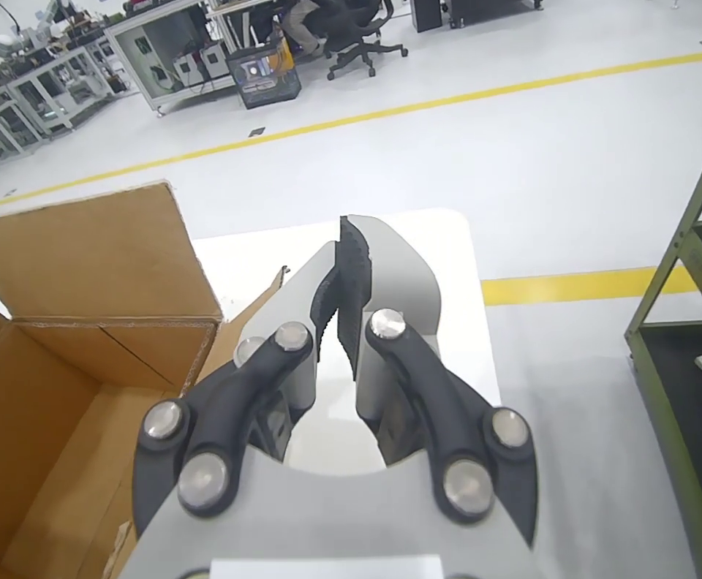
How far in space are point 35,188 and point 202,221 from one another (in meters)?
2.493

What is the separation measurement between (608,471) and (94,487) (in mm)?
961

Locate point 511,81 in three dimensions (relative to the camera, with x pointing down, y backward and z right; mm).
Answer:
(-1290, -2014, 997)

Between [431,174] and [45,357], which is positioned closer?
[45,357]

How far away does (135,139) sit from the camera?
312.1cm

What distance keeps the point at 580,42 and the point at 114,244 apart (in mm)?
3052

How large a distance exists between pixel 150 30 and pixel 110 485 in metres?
3.975

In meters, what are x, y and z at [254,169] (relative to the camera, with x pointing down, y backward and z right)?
(-0.755, -2.123, -0.626)

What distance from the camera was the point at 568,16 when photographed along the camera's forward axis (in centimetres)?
246.3

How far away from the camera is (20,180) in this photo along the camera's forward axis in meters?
3.301

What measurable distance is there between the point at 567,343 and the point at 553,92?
5.248ft

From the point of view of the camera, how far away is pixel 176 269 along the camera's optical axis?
27.3 cm

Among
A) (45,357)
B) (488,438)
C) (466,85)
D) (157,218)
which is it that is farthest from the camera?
(466,85)

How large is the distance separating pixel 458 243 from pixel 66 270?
45.1 cm

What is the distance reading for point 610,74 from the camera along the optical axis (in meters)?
1.789

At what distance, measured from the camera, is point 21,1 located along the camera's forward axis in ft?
12.766

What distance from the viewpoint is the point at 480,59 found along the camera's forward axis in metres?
2.329

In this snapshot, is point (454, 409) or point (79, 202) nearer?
point (454, 409)

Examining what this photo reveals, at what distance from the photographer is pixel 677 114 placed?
145.2 cm

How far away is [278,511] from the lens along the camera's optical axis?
0.059 metres

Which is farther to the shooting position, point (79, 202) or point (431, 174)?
point (431, 174)

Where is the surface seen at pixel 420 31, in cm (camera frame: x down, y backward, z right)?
(-246.9, -302.8, 65.8)

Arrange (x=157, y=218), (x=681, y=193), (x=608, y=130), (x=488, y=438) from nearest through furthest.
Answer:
(x=488, y=438)
(x=157, y=218)
(x=681, y=193)
(x=608, y=130)
